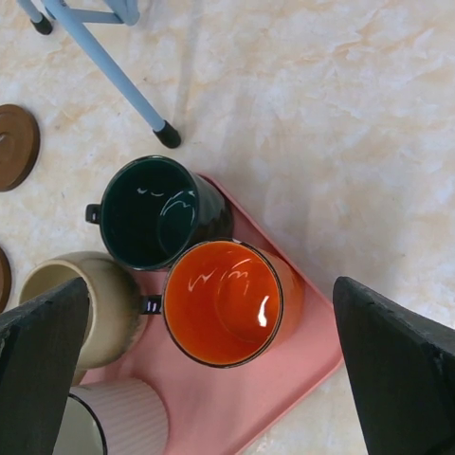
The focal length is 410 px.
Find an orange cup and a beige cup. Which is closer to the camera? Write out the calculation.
Orange cup: at (230, 302), depth ≈ 35.4 cm
Beige cup: at (116, 321), depth ≈ 32.2 cm
Compare the depths: 32.2 < 35.4
Closer to the camera: beige cup
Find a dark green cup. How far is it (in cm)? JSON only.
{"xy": [160, 212], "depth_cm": 39.1}
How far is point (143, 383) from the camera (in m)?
0.385
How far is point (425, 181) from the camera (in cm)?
32.1
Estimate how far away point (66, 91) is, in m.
0.483
